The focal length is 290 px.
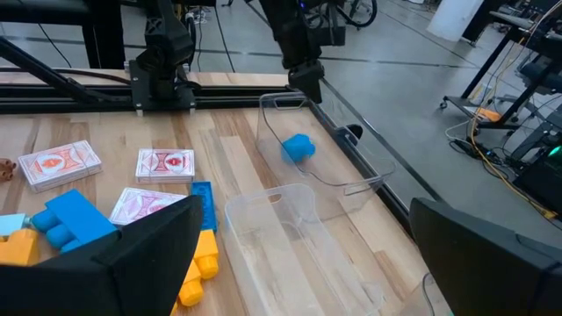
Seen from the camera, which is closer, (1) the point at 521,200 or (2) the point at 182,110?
(2) the point at 182,110

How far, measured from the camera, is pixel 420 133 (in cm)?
270.7

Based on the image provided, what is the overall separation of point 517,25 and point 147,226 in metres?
3.449

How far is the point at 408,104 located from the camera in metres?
3.139

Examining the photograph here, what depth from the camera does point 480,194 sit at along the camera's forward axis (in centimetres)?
222.1

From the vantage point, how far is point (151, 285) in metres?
0.074

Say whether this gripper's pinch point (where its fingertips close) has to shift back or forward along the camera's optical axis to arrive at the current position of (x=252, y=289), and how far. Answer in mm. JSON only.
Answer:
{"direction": "forward", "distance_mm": 231}

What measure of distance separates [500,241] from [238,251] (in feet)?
1.041

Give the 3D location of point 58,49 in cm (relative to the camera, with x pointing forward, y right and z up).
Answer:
(238.1, -186.3, 91.9)

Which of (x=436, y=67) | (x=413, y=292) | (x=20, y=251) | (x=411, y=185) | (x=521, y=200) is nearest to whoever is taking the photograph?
(x=20, y=251)

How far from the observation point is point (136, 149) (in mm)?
522

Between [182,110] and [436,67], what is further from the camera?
[436,67]

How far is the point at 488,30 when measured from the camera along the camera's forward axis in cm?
553.3

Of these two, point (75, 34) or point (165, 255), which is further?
point (75, 34)

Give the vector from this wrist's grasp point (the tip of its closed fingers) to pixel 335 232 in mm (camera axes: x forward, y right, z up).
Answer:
(380, 84, -106)

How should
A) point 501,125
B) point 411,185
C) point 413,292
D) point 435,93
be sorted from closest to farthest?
point 413,292, point 411,185, point 501,125, point 435,93

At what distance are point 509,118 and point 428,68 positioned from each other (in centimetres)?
153.5

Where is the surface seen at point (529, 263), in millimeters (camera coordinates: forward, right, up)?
(61, 53, -22)

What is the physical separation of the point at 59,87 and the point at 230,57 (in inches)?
105.02

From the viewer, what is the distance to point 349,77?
332.4 centimetres

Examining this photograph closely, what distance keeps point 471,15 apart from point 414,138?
4.104 meters

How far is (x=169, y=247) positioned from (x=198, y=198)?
27mm

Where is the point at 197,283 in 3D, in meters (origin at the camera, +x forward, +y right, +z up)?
(0.347, -0.101, -0.151)

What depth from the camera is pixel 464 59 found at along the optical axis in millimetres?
4920

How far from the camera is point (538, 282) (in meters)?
0.060

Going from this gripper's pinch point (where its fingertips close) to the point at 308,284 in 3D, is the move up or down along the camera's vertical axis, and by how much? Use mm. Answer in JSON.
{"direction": "down", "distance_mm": 160}

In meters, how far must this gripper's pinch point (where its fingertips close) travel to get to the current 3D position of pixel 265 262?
0.336
